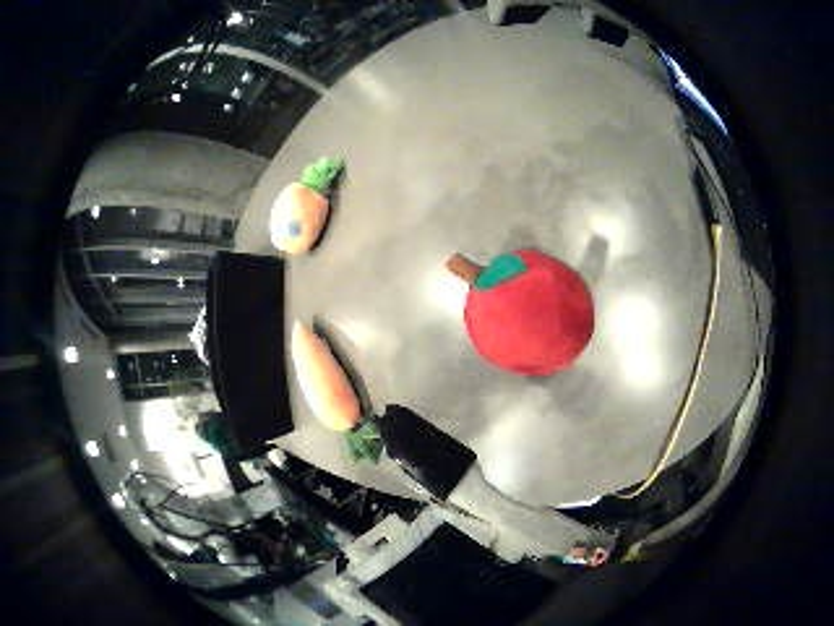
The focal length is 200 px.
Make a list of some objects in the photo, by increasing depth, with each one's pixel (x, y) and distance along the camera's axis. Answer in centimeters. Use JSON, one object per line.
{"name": "red apple plush", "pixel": [527, 311], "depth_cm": 8.7}
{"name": "orange carrot plush", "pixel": [327, 389], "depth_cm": 20.7}
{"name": "orange carrot plush", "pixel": [301, 209], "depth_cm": 22.7}

